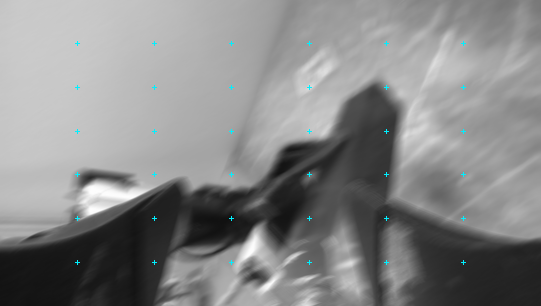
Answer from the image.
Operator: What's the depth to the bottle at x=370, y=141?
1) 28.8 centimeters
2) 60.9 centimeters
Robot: 1
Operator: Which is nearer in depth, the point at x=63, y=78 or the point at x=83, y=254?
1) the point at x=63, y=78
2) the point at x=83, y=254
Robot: 2
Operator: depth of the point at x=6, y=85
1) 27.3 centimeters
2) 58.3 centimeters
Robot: 2
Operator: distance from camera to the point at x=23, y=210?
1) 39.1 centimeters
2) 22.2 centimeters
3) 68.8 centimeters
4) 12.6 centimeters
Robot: 3
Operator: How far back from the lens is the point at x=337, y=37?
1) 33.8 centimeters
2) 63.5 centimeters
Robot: 2
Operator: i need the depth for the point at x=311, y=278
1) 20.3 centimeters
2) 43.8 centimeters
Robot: 1
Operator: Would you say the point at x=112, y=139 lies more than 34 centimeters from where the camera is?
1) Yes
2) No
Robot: 1
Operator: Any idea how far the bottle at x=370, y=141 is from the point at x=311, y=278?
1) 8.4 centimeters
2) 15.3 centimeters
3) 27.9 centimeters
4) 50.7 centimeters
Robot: 2
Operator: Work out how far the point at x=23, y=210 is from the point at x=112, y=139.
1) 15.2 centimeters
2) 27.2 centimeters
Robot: 2
